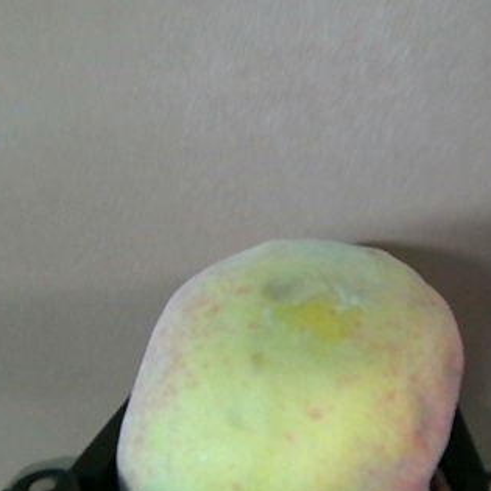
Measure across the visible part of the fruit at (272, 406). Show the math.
Physical size ≈ 6.4 cm
Endpoints: (128, 406), (455, 406)
Size in pixels = 455 - 128 = 327 px
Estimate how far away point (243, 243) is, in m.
0.17
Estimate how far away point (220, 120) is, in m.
0.17
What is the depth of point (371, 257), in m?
0.13
